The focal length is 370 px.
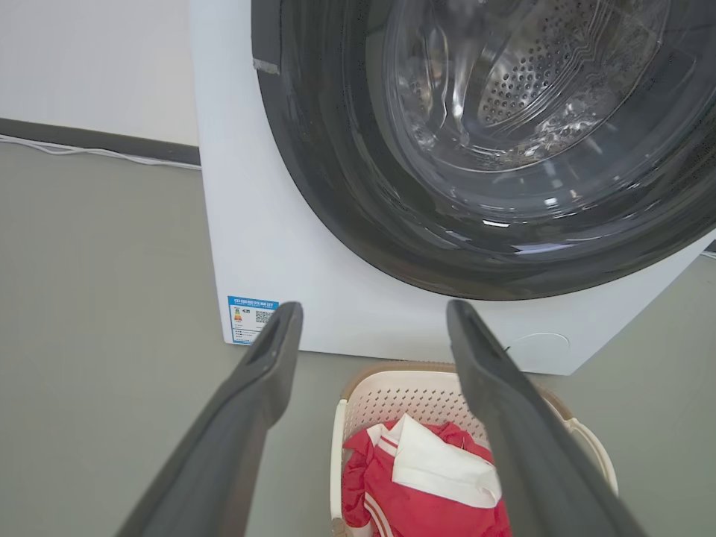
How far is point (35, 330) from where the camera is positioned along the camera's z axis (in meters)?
0.57

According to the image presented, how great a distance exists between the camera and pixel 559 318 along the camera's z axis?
0.56m

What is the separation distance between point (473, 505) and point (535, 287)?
268 mm

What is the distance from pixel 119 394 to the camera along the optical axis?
52.8 centimetres

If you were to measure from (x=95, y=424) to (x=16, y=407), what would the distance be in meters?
0.11

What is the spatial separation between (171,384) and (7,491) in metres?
0.21

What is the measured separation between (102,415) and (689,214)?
0.77 metres

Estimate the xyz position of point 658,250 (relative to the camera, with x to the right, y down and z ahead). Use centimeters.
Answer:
(36.2, -2.3, 41.9)

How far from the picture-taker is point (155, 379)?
0.55 m

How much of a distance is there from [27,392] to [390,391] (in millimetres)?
494

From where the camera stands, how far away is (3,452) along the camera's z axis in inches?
17.60

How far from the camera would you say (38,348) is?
0.55 meters

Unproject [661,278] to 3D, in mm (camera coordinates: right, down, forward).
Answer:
(419, 13, 479)

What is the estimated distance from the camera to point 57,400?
0.51m

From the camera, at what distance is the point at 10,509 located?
404mm

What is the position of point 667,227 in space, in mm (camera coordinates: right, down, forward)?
(357, -48, 402)

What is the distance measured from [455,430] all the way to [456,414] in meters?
0.03

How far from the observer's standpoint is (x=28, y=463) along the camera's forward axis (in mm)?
443
